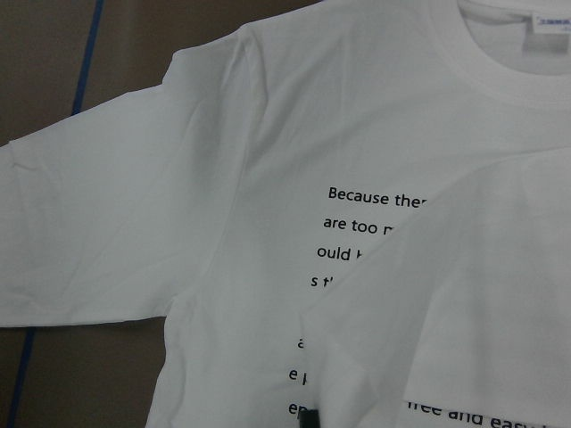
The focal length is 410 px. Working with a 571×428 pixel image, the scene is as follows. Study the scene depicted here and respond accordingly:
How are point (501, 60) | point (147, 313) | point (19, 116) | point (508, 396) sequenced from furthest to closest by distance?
1. point (19, 116)
2. point (147, 313)
3. point (501, 60)
4. point (508, 396)

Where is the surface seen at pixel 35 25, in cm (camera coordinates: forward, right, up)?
(44.5, -27.2, 20.3)

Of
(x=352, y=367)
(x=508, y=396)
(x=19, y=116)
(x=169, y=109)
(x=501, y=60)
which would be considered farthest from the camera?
(x=19, y=116)

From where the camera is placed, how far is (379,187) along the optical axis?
1.015 feet

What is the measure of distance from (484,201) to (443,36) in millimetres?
134

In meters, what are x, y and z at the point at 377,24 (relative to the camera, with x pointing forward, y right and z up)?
(0.336, 0.074, 0.154)

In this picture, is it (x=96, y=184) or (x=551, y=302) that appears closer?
(x=551, y=302)

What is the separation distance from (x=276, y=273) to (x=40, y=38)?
36.6cm

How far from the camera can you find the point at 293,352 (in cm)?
30.1

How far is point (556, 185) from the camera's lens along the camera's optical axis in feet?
0.91

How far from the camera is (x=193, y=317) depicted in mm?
328

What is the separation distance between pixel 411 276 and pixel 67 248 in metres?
0.30

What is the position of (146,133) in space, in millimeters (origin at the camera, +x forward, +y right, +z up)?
(375, -127, 72)

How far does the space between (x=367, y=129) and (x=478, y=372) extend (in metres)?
0.19

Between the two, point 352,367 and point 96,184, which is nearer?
point 352,367

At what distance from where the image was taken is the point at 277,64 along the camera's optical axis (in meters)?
0.35

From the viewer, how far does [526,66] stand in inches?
11.81

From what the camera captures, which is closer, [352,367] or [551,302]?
[352,367]

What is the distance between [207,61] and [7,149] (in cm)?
22.9

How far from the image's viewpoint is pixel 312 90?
34.0cm

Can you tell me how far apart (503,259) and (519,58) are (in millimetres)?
150

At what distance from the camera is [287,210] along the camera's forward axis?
32.4 centimetres

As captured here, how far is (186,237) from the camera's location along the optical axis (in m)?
0.34
